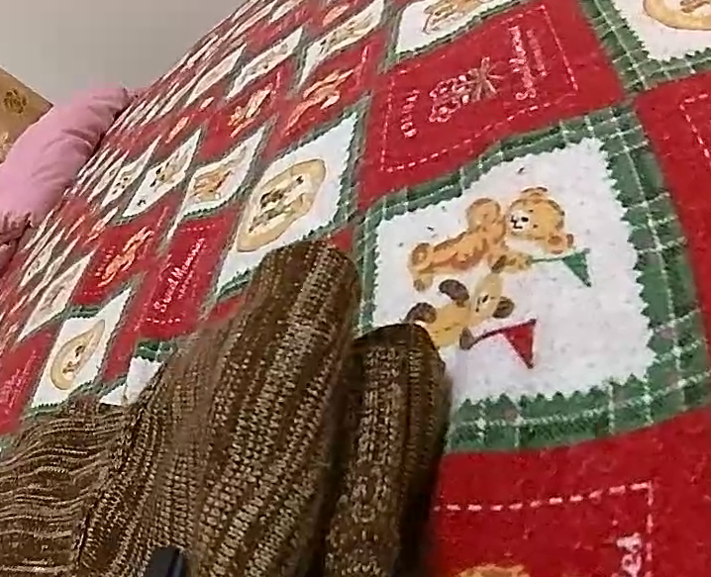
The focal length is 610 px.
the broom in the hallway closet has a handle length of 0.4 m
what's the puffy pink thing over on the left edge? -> it looks like a pillow or cushion.
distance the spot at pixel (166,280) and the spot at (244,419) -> 20.5 centimeters
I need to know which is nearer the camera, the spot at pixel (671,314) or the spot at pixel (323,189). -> the spot at pixel (671,314)
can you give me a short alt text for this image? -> a brown ribbed knit item lies on a red and green patchwork-print fabric with teddy bears on it.
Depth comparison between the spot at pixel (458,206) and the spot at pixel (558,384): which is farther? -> the spot at pixel (458,206)
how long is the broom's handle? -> the broom's handle is 0.4 m long.
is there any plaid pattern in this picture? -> yes, there is
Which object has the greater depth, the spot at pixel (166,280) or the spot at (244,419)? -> the spot at pixel (166,280)
